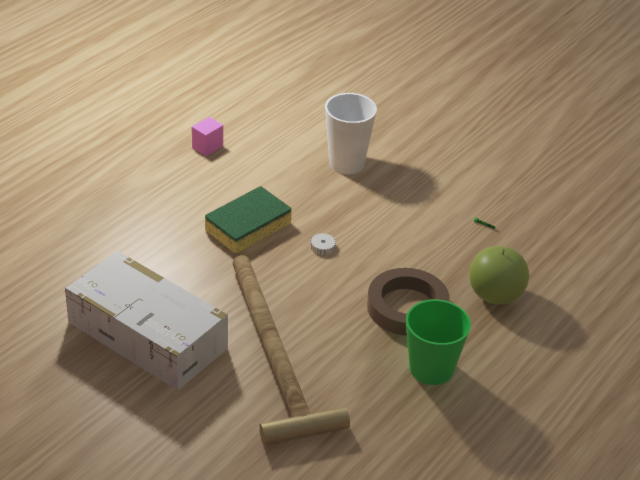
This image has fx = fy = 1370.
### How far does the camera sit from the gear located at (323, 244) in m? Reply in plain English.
The distance between the camera and the gear located at (323, 244) comes out to 1.97 m.

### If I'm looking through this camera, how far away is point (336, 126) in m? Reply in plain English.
The estimated depth of point (336, 126) from the camera is 2.06 m.

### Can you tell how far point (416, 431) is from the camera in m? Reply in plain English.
From the viewpoint of this photo, point (416, 431) is 1.72 m away.

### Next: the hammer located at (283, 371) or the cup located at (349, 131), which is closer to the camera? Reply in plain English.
For the hammer located at (283, 371) versus the cup located at (349, 131), closer to the camera is the hammer.

